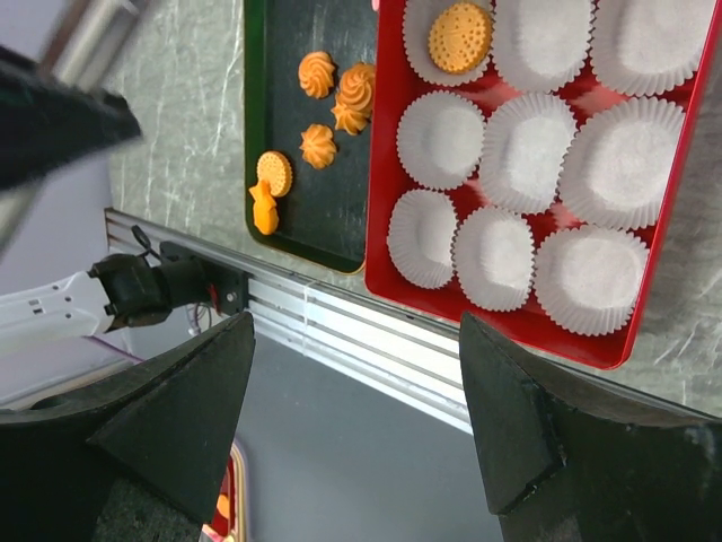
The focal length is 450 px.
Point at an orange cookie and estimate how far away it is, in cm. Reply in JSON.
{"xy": [274, 166], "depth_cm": 47.6}
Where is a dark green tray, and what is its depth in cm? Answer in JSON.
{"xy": [322, 230], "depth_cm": 47.1}
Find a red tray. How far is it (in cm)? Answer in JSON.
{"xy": [399, 85], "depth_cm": 34.3}
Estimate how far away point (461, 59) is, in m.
0.33
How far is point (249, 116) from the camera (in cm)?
47.8
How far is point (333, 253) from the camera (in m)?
0.47
